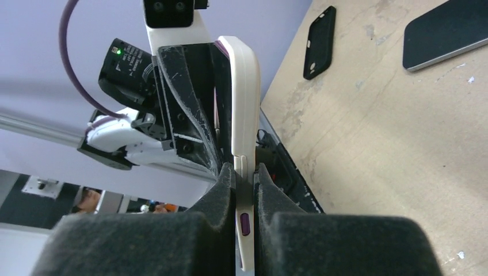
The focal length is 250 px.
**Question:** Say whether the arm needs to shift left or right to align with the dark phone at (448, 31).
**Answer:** right

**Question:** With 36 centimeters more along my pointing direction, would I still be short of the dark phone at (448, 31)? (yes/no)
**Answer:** no

